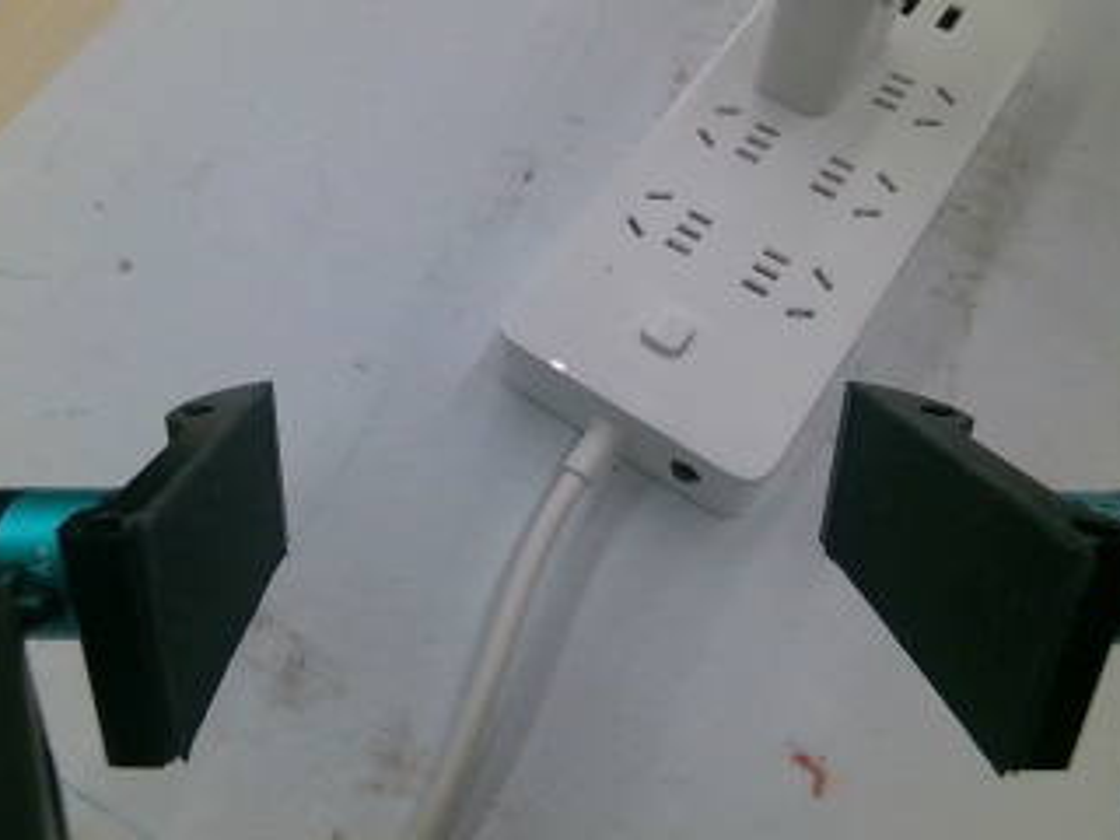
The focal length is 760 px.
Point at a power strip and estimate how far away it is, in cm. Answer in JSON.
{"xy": [684, 323], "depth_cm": 21.1}
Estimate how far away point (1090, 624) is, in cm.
6.9
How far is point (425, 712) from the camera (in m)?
0.204
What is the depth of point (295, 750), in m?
0.202
